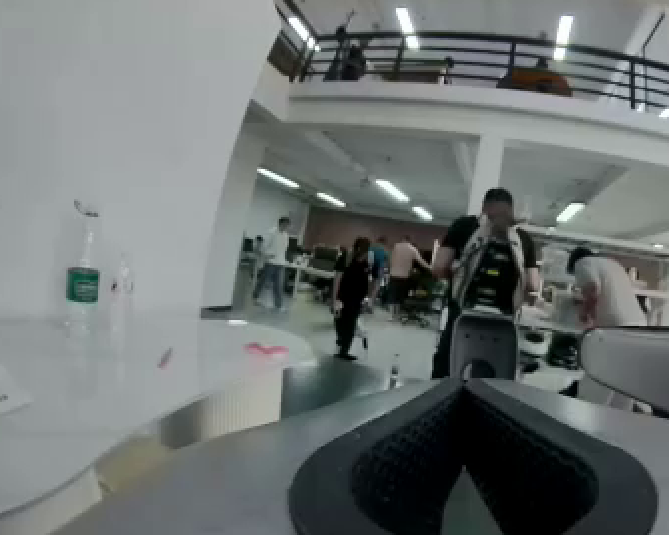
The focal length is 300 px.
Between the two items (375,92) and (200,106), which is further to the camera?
(375,92)

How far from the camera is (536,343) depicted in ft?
6.843

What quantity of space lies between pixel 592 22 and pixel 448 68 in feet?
10.179

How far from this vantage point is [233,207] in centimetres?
471.2

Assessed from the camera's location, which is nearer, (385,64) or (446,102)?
(446,102)

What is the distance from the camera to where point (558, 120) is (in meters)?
1.897

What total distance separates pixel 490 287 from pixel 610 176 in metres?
2.930

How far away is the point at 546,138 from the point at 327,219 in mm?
4942

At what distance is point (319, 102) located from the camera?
122.76 inches

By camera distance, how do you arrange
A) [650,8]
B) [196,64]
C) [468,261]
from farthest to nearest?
[650,8], [468,261], [196,64]

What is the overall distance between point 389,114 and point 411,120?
0.801 ft

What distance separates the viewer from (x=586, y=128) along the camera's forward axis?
1.774 metres

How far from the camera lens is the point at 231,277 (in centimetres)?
498.0

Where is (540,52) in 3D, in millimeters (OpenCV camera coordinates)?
(2052, -2394, 2242)

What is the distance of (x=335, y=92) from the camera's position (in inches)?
115.98

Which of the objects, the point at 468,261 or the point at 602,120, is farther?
the point at 602,120

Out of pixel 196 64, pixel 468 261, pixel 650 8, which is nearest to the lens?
pixel 196 64

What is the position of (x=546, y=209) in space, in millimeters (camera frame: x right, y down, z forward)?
(3203, -871, 3780)

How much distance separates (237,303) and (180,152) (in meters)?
4.441

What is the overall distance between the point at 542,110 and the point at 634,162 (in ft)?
3.222

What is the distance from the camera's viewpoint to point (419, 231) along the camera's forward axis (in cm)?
561.9

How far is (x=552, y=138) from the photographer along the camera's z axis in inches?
76.48

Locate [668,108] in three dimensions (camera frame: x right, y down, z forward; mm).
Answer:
(2997, -1522, 1406)
